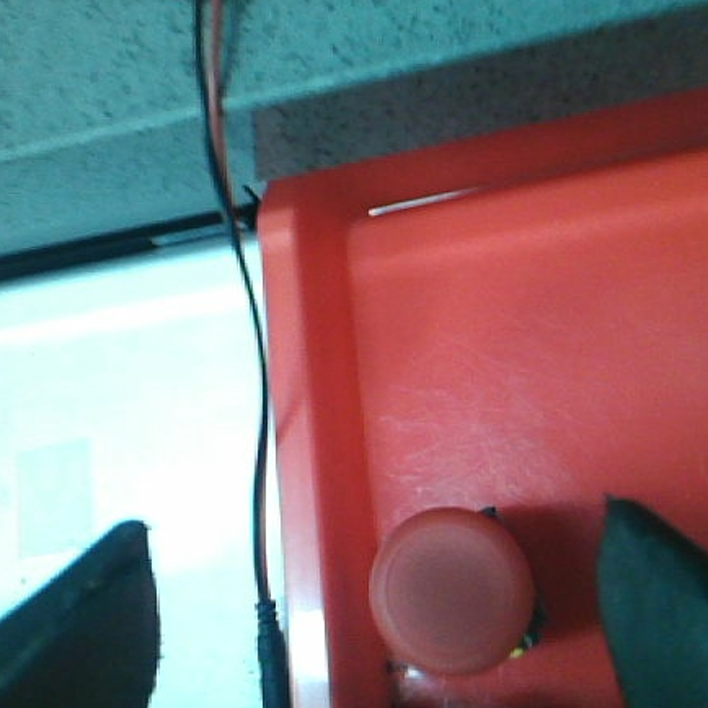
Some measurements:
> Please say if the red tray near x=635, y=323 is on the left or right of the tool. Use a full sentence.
Relative to the gripper, the red tray near x=635, y=323 is on the right.
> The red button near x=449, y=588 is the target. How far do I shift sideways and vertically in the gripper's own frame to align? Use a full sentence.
Aligning the claw with the red button near x=449, y=588 in the gripper frame takes 2 cm right and 5 cm down.
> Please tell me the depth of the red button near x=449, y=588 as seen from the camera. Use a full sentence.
In camera coordinates, the red button near x=449, y=588 has a depth of 19 cm.
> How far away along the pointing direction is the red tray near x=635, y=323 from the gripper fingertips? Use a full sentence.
The red tray near x=635, y=323 lies ahead of the gripper tips, along the gripper axis, by 15 cm.
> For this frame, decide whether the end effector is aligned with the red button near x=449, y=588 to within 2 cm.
nope
